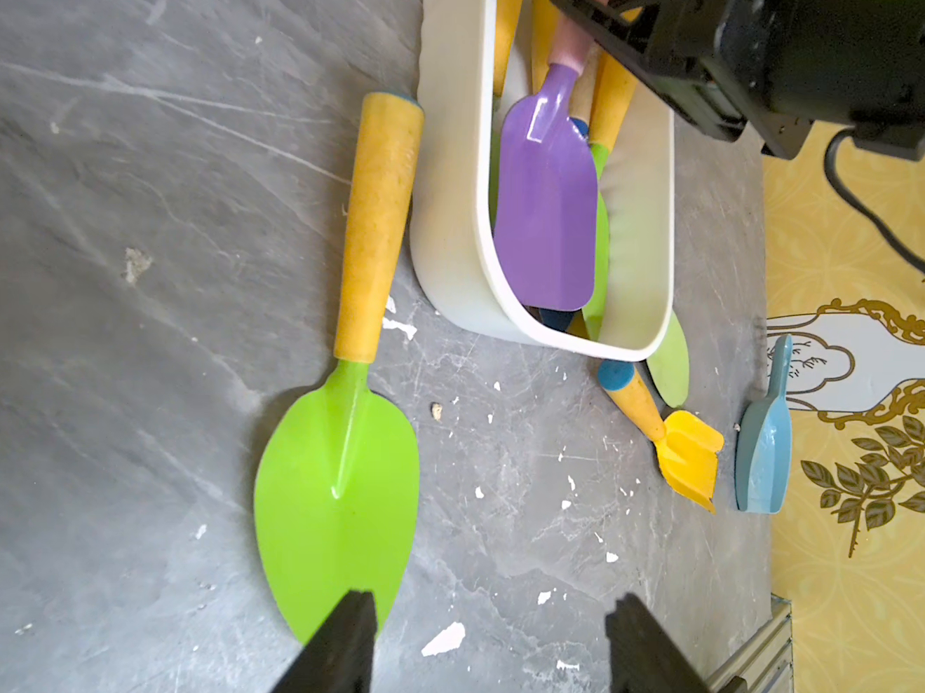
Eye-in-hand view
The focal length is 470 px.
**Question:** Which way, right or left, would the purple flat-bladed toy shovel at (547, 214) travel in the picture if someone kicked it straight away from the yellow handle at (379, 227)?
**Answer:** right

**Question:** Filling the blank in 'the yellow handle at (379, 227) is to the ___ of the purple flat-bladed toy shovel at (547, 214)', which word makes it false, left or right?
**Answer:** right

